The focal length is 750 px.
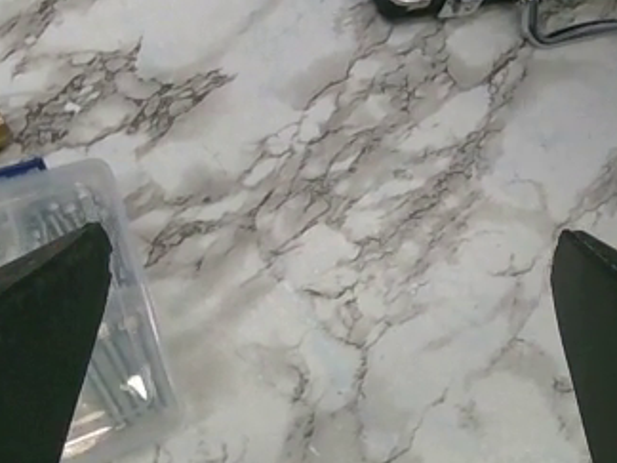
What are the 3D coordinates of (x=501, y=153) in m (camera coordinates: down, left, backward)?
(-0.049, -0.122, -0.461)

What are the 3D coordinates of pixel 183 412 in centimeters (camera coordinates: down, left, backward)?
(8.2, 5.6, -35.6)

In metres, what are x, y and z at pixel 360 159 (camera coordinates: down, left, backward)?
(-0.043, -0.031, -0.441)

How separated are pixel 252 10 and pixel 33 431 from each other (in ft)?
1.216

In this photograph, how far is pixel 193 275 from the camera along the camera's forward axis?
40.6 centimetres

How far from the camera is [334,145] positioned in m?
0.440

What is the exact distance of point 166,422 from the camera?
34.7cm

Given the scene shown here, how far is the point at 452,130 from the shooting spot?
18.04 inches

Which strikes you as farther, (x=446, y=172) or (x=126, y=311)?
(x=446, y=172)

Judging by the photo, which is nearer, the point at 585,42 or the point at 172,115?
the point at 172,115

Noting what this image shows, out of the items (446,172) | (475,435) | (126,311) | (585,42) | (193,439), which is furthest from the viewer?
(585,42)

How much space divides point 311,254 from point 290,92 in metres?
0.099

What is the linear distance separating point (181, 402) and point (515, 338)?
19.3 centimetres

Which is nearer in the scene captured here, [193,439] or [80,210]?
[80,210]

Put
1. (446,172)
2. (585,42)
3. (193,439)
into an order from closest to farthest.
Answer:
(193,439) → (446,172) → (585,42)

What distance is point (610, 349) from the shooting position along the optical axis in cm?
11.7

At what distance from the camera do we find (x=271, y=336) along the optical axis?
405mm

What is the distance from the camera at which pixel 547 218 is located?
0.454 metres

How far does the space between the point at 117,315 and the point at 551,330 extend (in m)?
0.245

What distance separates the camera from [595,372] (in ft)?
0.410

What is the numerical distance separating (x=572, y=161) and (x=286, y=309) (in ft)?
0.688

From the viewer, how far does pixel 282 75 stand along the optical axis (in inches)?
17.56

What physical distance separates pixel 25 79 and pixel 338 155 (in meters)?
0.180
